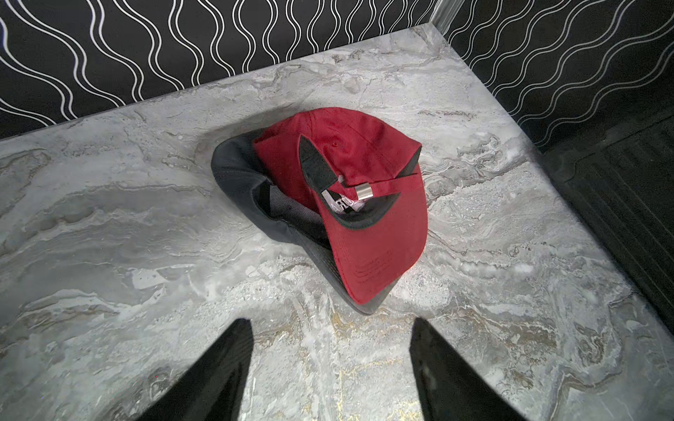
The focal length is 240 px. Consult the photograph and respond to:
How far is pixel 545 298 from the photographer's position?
0.338 metres

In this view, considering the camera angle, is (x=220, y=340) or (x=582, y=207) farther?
(x=582, y=207)

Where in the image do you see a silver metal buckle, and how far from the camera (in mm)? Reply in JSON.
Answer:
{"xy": [362, 193], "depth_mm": 308}

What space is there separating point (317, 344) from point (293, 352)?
27 millimetres

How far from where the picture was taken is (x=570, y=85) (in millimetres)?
417

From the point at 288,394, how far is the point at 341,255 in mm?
149

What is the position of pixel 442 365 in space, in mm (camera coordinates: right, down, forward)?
(33, 46, 70)

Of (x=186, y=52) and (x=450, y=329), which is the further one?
(x=186, y=52)

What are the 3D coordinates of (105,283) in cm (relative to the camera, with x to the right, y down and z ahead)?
(-23.6, 8.3, 24.6)

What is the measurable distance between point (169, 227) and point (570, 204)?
62.4 centimetres

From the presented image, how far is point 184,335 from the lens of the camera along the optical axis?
24.3 cm

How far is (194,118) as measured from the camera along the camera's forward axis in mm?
332

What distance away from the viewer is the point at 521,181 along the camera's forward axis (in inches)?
16.14

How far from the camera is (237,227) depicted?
0.955 feet

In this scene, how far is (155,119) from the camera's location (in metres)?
0.319

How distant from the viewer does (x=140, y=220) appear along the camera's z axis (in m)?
0.273

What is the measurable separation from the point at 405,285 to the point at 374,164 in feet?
0.504

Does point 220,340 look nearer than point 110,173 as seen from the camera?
Yes
